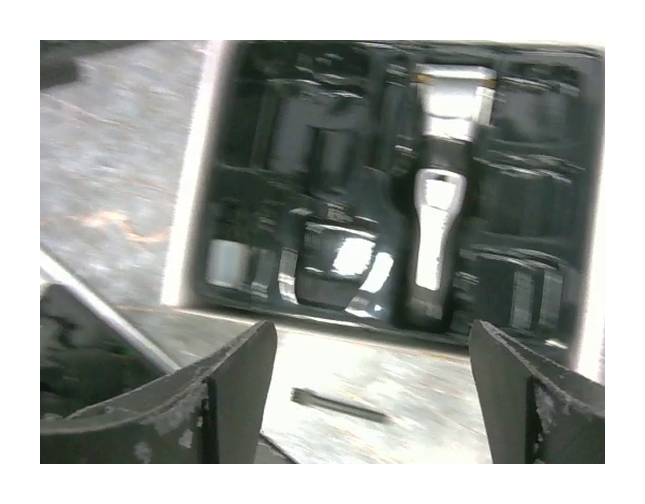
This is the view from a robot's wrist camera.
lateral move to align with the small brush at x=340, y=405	26 mm left
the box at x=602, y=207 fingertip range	185 mm
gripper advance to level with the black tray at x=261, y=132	217 mm
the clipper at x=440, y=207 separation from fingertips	145 mm
